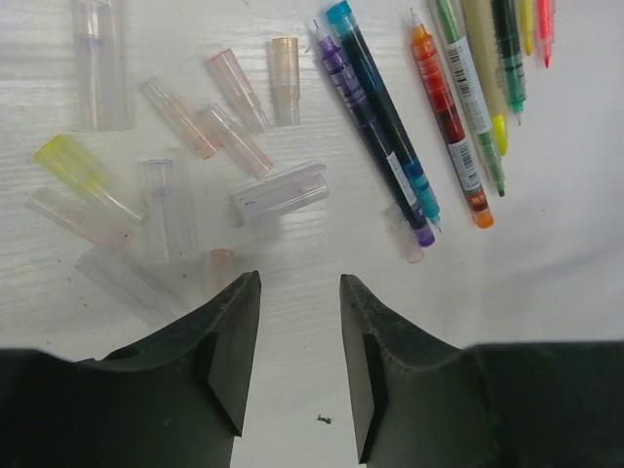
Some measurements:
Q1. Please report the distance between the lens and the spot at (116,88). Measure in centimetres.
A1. Somewhere near 13.2 cm.

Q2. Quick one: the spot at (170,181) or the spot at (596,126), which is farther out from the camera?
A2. It would be the spot at (596,126).

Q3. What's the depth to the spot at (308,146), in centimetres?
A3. The spot at (308,146) sits about 16.6 cm away.

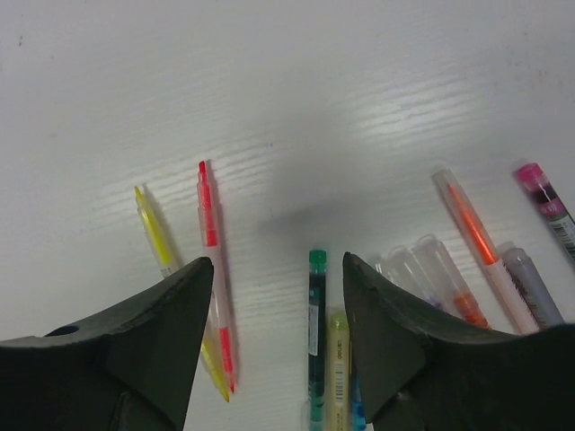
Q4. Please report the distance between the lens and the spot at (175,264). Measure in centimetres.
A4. Somewhere near 19.9 cm.

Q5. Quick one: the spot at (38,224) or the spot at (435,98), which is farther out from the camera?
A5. It would be the spot at (38,224).

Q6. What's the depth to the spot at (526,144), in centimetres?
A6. The spot at (526,144) sits about 16.9 cm away.

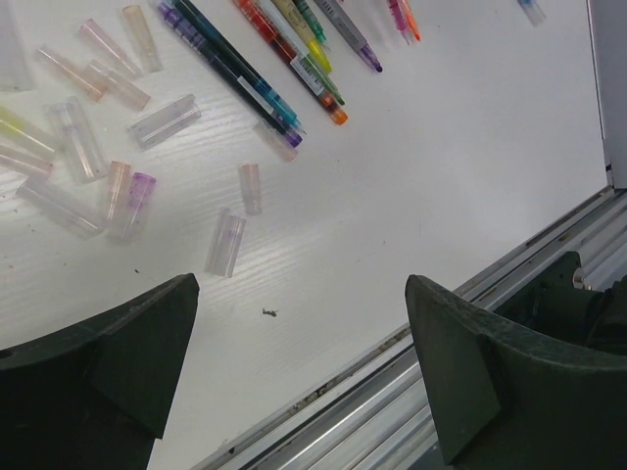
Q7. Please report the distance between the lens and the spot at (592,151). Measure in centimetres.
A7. Somewhere near 50.3 cm.

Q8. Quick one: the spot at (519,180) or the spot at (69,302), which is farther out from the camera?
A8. It would be the spot at (519,180).

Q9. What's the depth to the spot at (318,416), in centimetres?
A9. The spot at (318,416) sits about 30.1 cm away.

